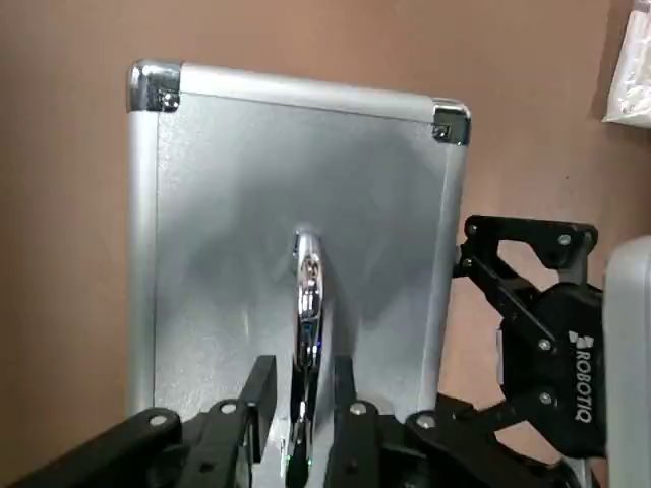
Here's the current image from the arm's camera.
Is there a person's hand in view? No, none is visible.
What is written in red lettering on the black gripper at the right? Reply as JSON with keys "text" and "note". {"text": "ROBOTIQ", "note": "The lettering is white, not red."}
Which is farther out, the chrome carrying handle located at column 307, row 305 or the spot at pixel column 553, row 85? spot at pixel column 553, row 85
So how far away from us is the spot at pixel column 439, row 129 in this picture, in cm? 18.8
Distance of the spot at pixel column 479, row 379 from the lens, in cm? 39.6
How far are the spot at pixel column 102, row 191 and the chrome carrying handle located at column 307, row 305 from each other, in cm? 24.6
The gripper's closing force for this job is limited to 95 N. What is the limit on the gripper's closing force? 95 N
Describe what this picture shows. A silver metal-edged case with a shiny handle sits on a brown surface, with black gripper fingers around the handle and another black gripper at the right.
